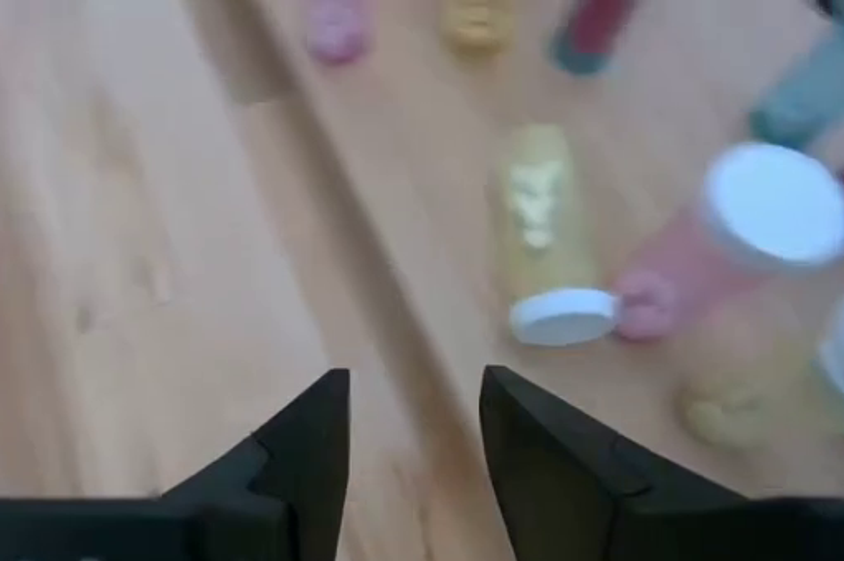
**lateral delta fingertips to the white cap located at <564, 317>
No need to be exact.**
0.04 m right

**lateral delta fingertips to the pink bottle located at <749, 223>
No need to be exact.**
0.06 m right

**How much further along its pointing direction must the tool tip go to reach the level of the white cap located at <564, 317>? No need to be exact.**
approximately 0.04 m

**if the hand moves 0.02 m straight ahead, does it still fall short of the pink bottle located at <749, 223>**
no

